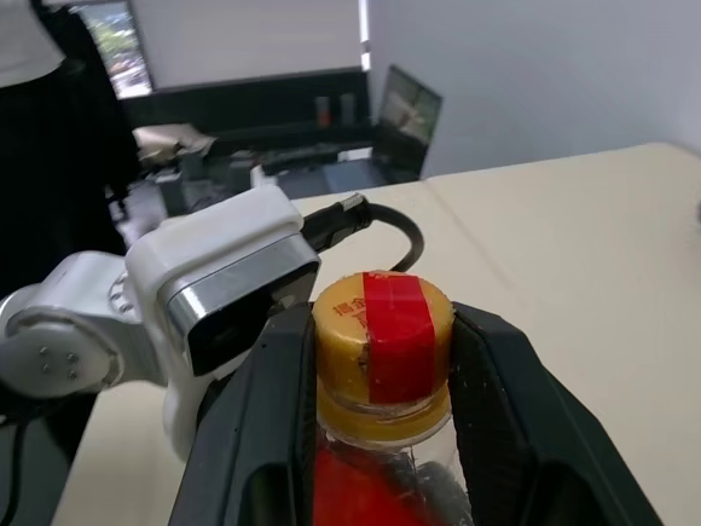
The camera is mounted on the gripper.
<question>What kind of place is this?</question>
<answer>An office or lab room</answer>
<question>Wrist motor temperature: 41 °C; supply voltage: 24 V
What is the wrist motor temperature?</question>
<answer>41 °C</answer>
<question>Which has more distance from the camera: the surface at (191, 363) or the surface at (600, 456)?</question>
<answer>The surface at (191, 363)</answer>
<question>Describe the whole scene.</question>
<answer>Dark gripper fingers hold a bottle with a yellow cap and a red strip over a cream-coloured table. A white and silver robot arm with a black cable is on the left, and a person in dark clothing stands behind it. In the background are a laptop, a cluttered dark work area and a window.</answer>
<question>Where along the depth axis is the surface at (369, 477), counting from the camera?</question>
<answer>4.6 inches</answer>
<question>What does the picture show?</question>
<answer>A robot gripper holds a clear bottle by its capped top above a pale table, with another robot arm beside it.</answer>
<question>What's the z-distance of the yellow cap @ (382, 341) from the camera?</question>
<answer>3.3 inches</answer>
